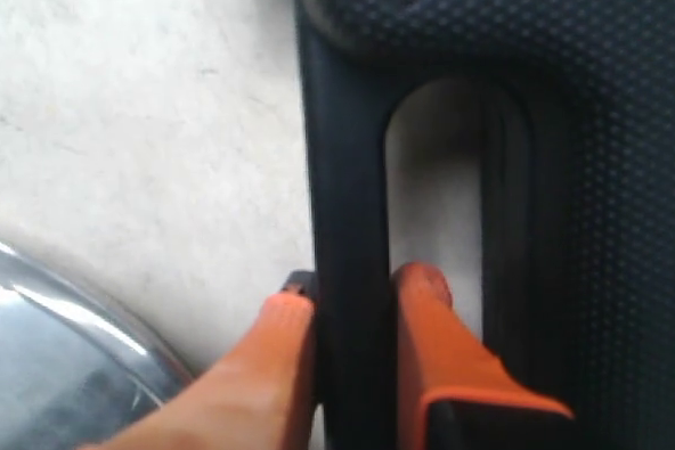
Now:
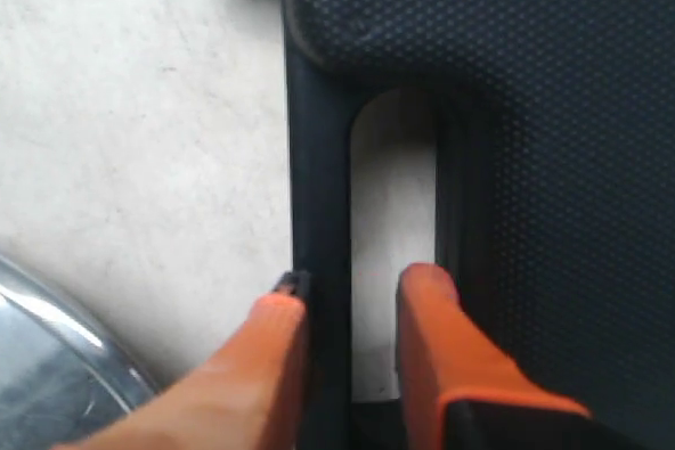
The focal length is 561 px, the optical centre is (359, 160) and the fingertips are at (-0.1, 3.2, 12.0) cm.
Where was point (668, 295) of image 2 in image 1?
out of view
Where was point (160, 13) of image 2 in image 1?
[199, 9]
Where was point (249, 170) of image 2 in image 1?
[293, 180]
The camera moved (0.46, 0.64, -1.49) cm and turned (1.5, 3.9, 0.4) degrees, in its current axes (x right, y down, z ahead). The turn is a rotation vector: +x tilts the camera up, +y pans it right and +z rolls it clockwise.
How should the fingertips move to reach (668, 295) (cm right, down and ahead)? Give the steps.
In image 1: out of view, so can't triangulate
Depth by eye ≈ 11.0 cm
Right of the camera = (x − centre x) × depth ÷ focal length = (668 − 359) × 11.0 ÷ 561 = 6.1 cm
Down from the camera = (y − centre y) × depth ÷ focal length = (295 − 160) × 11.0 ÷ 561 = 2.6 cm
From the fingertips = (right, down, depth) − fingertips = (6.1, 2.6, 11.0) − (-0.1, 3.2, 12.0) = (6.2, -0.6, -1.0) cm
Would the fingertips close on that exact spot? no
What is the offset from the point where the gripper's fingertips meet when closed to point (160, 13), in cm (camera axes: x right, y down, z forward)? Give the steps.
In image 1: (199, 9)
Lens distortion: small
Corrected for the turn = (199, 9) rotated by (-1.5, -3.9, -0.4) degrees = (157, 23)
Disparity in y = 23 − 13 = 10 px
Pixels from centre = 23 − 160 = -137 px
Depth = (focal length × move down − pixels from centre × move ahead) ÷ disparity = (561 × 0.64 − (-137) × (-1.49)) ÷ 10 = (359.04 − 204.13) ÷ 10 = 154.91 ÷ 10 = 15.5 cm
Right of the camera = (x − centre x) × depth ÷ focal length = (160 − 359) × 15.5 ÷ 561 = -5.5 cm
Down from the camera = (y − centre y) × depth ÷ focal length = (13 − 160) × 15.5 ÷ 561 = -4.1 cm
From the fingertips = (right, down, depth) − fingertips = (-5.5, -4.1, 15.5) − (-0.1, 3.2, 12.0) = (-5.4, -7.3, 3.5) cm
Would the fingertips close on that exact spot? no
